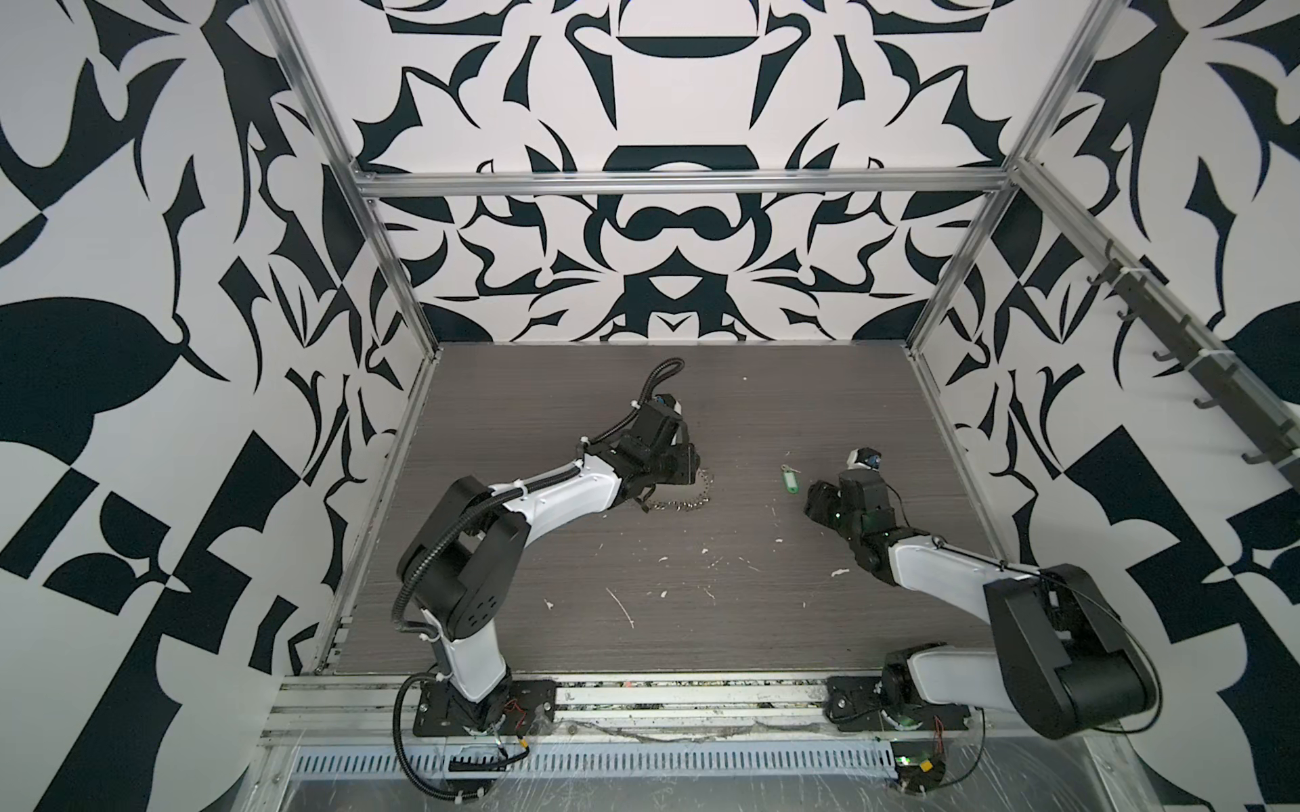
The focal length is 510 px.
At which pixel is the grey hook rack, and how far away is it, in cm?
(1143, 304), 66.1 cm
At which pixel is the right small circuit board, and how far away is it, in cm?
(920, 766), 71.5 cm
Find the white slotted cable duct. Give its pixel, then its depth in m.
(765, 760), 0.718 m
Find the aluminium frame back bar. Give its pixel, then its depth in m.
(361, 183), 0.949 m
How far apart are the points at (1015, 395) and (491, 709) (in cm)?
101.4
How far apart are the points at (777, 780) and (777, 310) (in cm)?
91.2
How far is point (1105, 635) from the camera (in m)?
0.45
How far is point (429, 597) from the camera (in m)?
0.47
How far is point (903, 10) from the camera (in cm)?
76.8
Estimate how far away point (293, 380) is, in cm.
81.6
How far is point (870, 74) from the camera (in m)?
0.84
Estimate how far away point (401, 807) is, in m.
0.68
